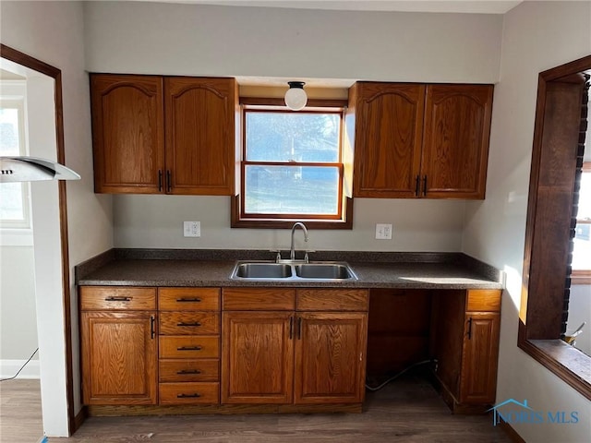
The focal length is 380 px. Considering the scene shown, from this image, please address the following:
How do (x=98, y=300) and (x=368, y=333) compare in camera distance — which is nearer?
(x=98, y=300)

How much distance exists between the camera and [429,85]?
250cm

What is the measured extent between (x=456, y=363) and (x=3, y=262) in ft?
10.9

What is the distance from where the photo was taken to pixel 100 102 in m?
2.43

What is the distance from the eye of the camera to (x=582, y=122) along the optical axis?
2062 mm

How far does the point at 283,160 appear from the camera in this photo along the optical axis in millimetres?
2924

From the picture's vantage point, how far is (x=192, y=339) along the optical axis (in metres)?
2.36

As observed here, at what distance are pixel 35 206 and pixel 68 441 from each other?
4.51ft

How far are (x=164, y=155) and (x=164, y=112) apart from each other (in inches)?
10.9

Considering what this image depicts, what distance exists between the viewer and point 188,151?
2490 mm

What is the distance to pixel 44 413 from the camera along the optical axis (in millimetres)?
2227

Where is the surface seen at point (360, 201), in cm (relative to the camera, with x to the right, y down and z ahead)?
(50, -15, 290)

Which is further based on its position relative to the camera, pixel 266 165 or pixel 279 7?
pixel 266 165

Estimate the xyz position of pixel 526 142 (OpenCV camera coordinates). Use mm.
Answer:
(1337, -456, 2188)

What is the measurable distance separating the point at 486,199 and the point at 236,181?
1737 millimetres

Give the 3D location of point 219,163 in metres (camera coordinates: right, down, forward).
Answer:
(-0.50, -0.38, 2.50)

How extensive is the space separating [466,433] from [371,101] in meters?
2.18

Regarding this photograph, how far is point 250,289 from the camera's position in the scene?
233 centimetres

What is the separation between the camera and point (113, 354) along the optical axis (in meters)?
2.34

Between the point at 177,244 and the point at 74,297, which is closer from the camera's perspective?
the point at 74,297

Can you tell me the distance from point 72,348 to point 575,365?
2755 mm
